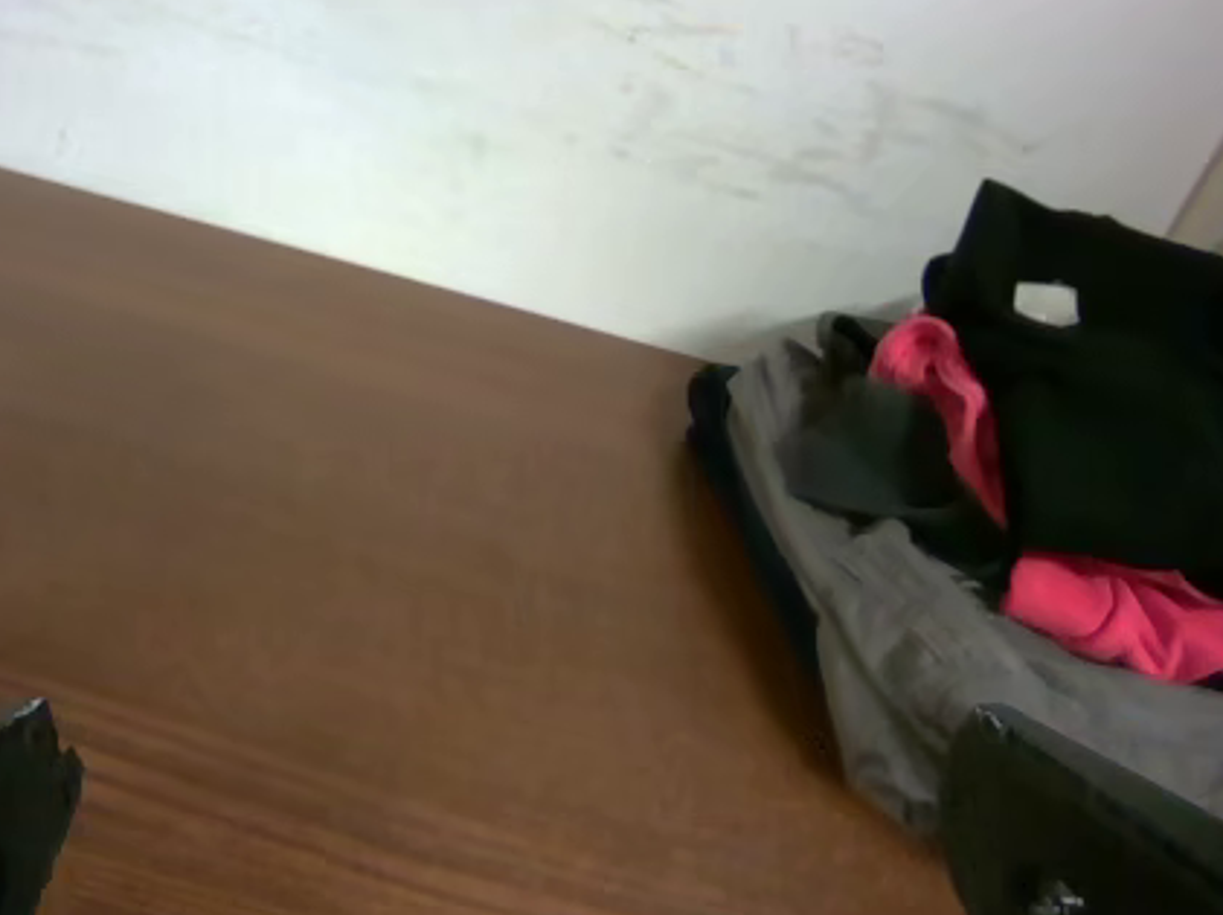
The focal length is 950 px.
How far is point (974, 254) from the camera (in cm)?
39.2
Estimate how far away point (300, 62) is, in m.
0.572
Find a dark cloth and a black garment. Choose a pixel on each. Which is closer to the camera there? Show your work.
Dark cloth: pixel (864, 451), depth ~ 38.3 cm
Black garment: pixel (1212, 431), depth ~ 32.7 cm
Depths: 32.7 < 38.3
Answer: black garment
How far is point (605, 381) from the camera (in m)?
0.566
